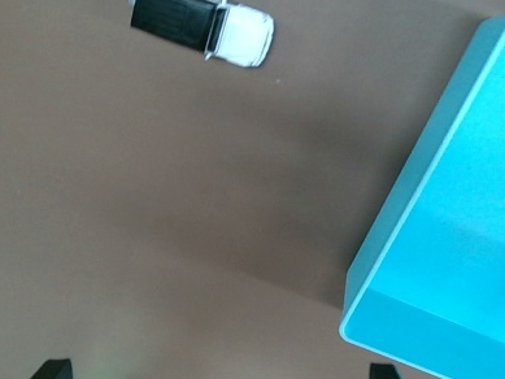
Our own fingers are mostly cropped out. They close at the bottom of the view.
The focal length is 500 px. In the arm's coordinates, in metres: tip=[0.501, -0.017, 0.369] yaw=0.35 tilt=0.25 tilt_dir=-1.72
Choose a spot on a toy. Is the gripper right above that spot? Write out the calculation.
Toy: at (200, 21)
Going straight down, the gripper lands at: (288, 130)
Gap right in the image ≈ -0.076 m
Gap up in the image ≈ 0.107 m
Image right, in the arm's axes = (cos(yaw), sin(yaw)) = (cos(0.35), sin(0.35)) = (0.939, 0.343)
Image up, in the arm's axes = (-sin(yaw), cos(yaw)) = (-0.343, 0.939)
Move = gap right × image right + gap up × image up = -0.076 × (0.939, 0.343) + 0.107 × (-0.343, 0.939) = (-0.108, 0.074) m
Target = tip + move = (0.501, -0.017) + (-0.108, 0.074) = (0.393, 0.057) m
Distance to move = √((-0.108)² + 0.074²) = 0.131 m
Lined up (within 0.02 m)? 0.131 ≥ 0.02, so no
